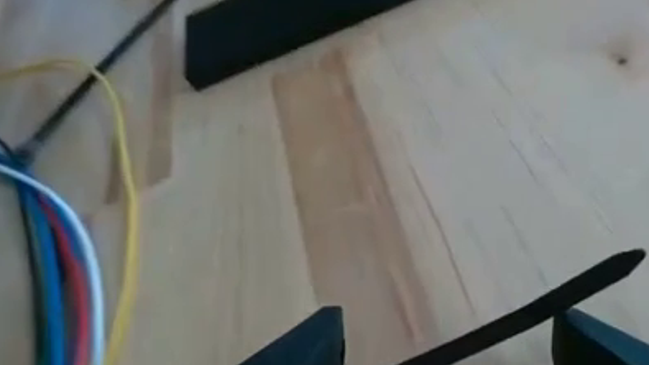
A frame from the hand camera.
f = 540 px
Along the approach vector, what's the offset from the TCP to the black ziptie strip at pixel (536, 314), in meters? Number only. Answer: 0.016
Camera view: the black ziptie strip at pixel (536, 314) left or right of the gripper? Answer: right
